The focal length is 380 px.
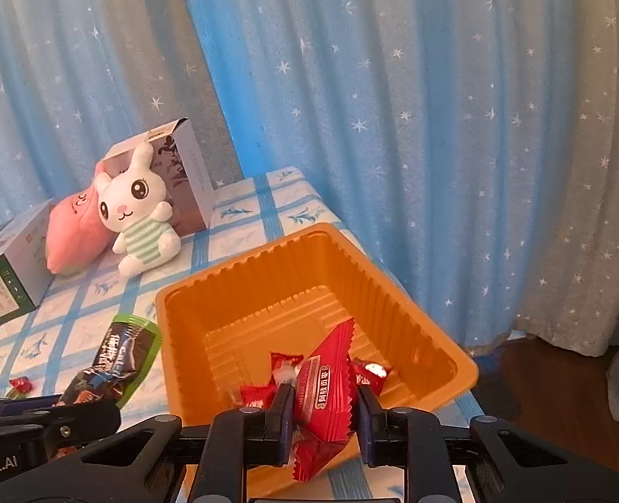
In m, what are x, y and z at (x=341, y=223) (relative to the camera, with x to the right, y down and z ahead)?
(0.046, -0.040, 0.563)

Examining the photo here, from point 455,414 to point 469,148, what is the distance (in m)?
0.686

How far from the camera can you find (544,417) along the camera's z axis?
3.087ft

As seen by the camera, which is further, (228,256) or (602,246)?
(602,246)

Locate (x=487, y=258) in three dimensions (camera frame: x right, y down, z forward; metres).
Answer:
(0.470, 0.009, 0.950)

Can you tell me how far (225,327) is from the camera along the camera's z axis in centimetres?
43.0

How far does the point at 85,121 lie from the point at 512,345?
1.459m

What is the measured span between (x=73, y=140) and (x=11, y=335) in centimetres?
48.7

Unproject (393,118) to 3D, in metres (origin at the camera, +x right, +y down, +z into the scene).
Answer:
(0.166, -0.275, 0.741)

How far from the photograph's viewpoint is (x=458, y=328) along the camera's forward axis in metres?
1.096

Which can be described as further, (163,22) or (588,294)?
(588,294)

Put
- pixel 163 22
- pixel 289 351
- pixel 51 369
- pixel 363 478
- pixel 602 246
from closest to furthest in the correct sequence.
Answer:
pixel 363 478
pixel 289 351
pixel 51 369
pixel 163 22
pixel 602 246

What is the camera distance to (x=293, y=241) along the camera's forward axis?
0.439m

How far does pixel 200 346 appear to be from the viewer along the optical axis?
1.312ft

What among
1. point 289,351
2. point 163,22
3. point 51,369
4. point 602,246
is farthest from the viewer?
point 602,246

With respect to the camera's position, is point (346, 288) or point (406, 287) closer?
point (346, 288)

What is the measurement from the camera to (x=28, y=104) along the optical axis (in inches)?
29.30

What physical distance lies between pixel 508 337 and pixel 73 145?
4.682 ft

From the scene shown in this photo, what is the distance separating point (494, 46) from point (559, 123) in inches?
10.14

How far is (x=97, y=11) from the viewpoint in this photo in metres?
0.645

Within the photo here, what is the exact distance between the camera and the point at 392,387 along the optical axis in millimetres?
315

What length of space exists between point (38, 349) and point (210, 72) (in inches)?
23.77

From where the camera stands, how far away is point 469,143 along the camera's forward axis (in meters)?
0.794
